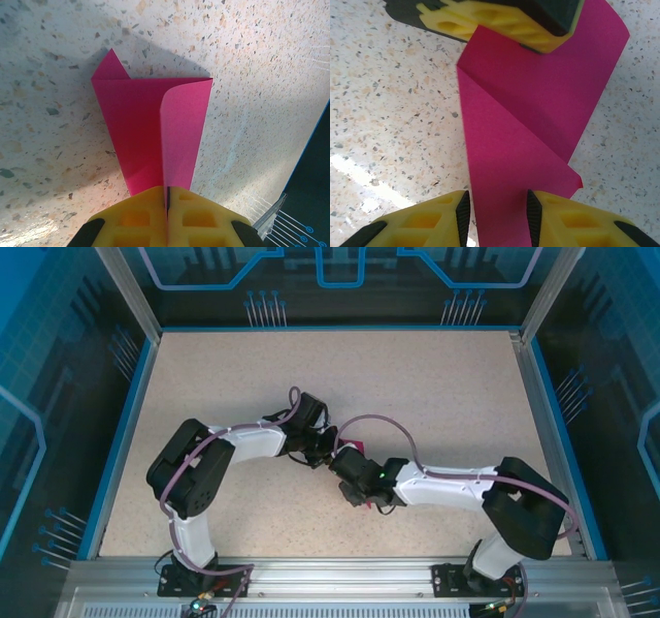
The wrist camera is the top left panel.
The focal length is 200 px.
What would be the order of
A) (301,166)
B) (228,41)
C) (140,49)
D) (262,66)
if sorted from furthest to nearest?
(301,166)
(262,66)
(228,41)
(140,49)

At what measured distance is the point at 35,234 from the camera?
0.285 feet

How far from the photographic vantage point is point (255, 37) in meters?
0.142

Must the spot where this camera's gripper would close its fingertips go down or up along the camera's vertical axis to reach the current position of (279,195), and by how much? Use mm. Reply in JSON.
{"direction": "down", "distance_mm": 159}

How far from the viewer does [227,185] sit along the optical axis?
225 millimetres

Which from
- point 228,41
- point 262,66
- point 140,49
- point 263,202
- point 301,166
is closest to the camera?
point 140,49

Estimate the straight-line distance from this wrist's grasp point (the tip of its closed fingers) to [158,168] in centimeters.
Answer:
1.5

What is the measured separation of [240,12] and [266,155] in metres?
0.225

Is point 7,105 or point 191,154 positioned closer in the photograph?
point 7,105

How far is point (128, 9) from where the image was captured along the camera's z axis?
75 millimetres

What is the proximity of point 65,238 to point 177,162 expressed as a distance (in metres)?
0.073

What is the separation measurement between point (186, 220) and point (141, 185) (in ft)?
0.137

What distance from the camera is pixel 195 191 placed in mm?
177

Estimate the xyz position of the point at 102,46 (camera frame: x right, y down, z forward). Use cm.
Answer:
(-2.3, -2.9, 7.4)

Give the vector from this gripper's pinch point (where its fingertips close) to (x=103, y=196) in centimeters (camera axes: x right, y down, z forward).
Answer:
(-3.4, 0.4, 1.2)

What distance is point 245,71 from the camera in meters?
0.152

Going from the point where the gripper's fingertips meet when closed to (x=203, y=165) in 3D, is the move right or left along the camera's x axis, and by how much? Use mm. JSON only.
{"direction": "right", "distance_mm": 31}

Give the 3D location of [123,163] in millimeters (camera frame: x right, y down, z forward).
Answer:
(-20, 20, 98)

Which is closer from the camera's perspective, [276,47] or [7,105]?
[7,105]

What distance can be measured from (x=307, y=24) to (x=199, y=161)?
0.176 m

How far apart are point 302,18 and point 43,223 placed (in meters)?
0.246

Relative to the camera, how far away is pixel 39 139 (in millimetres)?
72

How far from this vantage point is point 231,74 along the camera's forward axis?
14.0 cm

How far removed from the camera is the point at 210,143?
0.160 m

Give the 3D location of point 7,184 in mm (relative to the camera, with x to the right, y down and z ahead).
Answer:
(-57, 22, 71)
